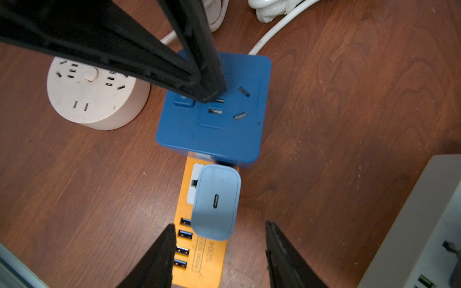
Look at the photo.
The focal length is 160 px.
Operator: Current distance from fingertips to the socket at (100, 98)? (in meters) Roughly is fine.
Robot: 0.17 meters.
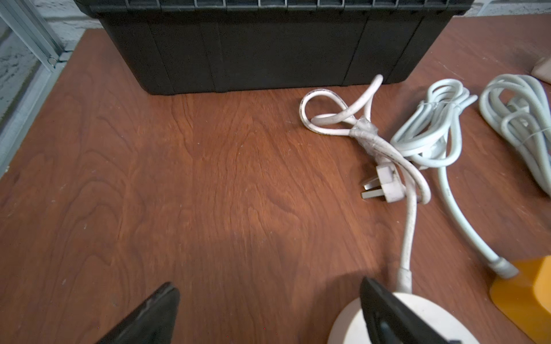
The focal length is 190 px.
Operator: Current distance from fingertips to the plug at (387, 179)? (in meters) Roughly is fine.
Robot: 0.14 meters.
